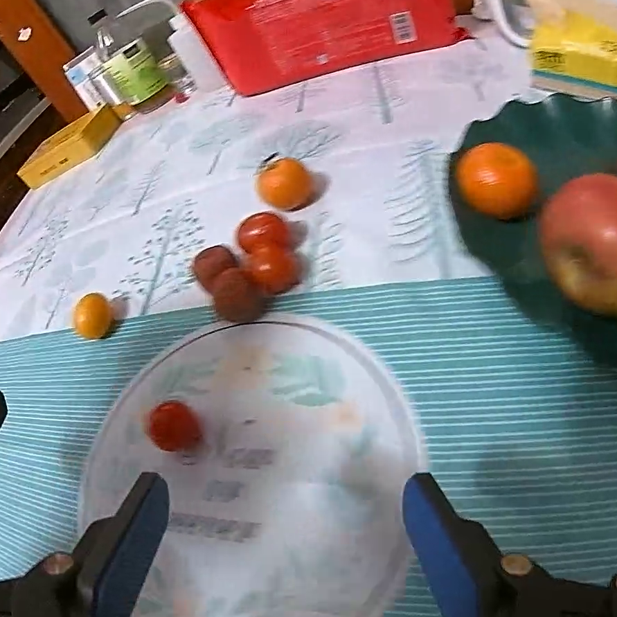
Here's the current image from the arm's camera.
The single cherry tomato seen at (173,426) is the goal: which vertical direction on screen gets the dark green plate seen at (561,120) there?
down
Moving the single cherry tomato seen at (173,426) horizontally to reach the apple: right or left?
right
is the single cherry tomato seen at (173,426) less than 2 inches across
yes
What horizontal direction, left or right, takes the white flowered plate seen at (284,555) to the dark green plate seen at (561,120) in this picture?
right
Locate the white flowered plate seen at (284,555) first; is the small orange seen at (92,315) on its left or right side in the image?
left
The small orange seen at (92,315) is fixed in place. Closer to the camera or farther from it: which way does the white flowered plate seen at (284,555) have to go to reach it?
farther
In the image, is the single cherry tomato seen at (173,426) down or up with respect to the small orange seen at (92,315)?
down
